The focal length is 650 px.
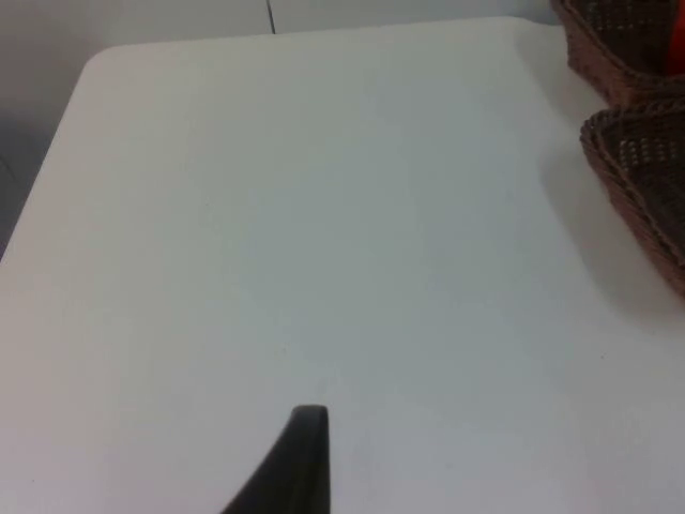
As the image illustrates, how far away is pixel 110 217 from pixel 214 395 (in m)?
0.216

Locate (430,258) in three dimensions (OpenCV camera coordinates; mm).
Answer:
(68, -8, 525)

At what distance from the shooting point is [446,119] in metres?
0.636

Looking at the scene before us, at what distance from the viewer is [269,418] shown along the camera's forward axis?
445 mm

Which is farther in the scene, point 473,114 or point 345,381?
point 473,114

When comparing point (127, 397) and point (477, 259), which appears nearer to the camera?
point (127, 397)

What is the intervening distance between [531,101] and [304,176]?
237 millimetres

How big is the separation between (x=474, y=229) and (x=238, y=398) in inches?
9.24

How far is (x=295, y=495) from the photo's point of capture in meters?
0.082

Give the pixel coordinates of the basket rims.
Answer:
(637, 172)

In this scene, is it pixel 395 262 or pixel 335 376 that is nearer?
pixel 335 376

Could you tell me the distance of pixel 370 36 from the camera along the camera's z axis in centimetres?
74.0

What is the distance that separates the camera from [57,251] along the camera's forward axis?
1.841 feet

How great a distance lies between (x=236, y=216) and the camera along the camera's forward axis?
572 mm

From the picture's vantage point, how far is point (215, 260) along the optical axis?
0.541 m

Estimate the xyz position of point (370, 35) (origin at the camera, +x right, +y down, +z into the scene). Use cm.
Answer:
(2.7, -26.2, 74.2)

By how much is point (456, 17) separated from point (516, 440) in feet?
1.671

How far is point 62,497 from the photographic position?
0.420m
